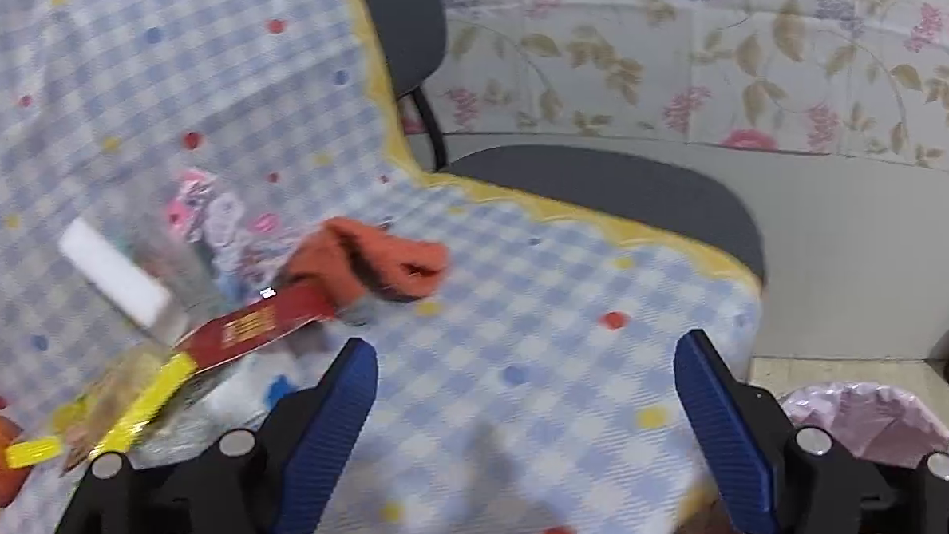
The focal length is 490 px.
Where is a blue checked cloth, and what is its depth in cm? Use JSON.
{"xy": [523, 465], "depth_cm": 21.8}
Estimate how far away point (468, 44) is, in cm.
64.3
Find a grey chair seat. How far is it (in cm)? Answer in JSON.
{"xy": [661, 195], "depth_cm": 41.0}
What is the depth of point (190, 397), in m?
0.19
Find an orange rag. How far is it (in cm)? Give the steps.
Pixel: (350, 256)
Edges: (356, 301), (377, 226)
Span in the image = √((377 − 356)² + (301 − 226)²) = 78 px
Actual span ≈ 5.2 cm
Distance = focal length × actual span / span in the image = 490 × 5.2 / 78 = 32.7 cm
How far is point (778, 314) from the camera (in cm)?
74.7
